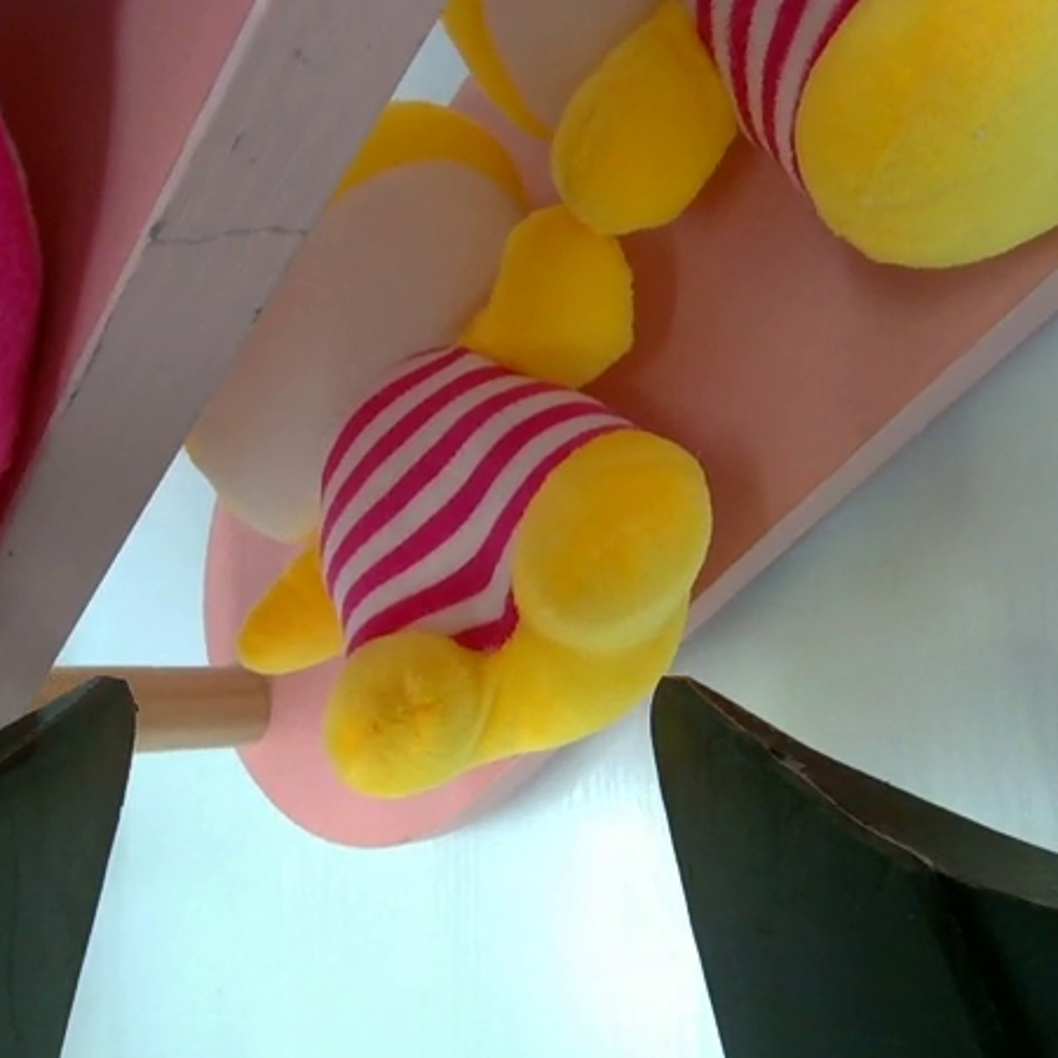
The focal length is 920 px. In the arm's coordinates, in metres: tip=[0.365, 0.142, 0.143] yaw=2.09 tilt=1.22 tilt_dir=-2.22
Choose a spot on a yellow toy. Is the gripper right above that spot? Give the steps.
Yellow toy: pixel (944, 130)
Where the gripper would land: (392, 695)
Gap right in the image ≈ 0.080 m
Gap up in the image ≈ 0.075 m
Image right, in the arm's axes = (cos(yaw), sin(yaw)) = (cos(2.09), sin(2.09)) = (-0.496, 0.868)
Image up, in the arm's axes = (-sin(yaw), cos(yaw)) = (-0.868, -0.496)
Move = gap right × image right + gap up × image up = 0.080 × (-0.496, 0.868) + 0.075 × (-0.868, -0.496) = (-0.105, 0.032) m
Target = tip + move = (0.365, 0.142) + (-0.105, 0.032) = (0.260, 0.174) m
Length of the move = √((-0.105)² + 0.032²) = 0.110 m
Lined up (within 0.02 m)? 0.110 ≥ 0.02, so no
